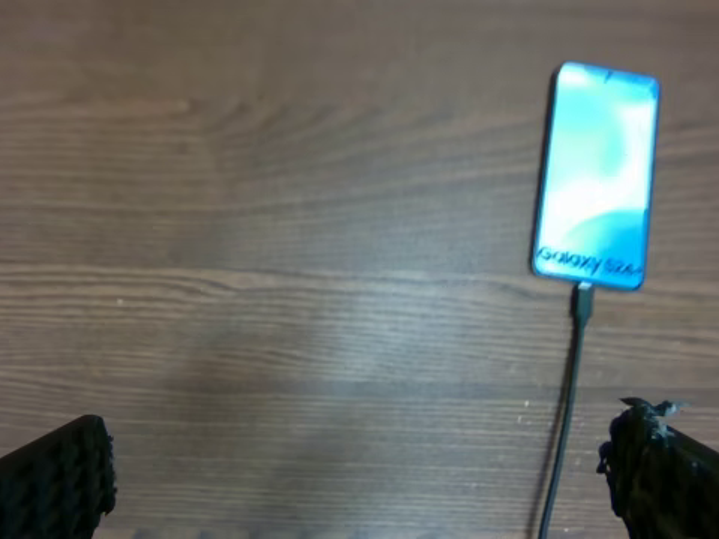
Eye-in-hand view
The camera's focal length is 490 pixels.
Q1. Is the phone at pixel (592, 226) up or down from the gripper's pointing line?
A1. Down.

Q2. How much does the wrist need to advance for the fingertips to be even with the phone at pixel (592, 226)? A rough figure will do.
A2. Approx. 0.24 m.

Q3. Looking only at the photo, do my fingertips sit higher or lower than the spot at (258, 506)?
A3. Higher.

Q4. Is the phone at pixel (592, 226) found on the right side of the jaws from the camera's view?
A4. Yes.

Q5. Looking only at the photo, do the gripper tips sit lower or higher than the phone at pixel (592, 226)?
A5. Lower.

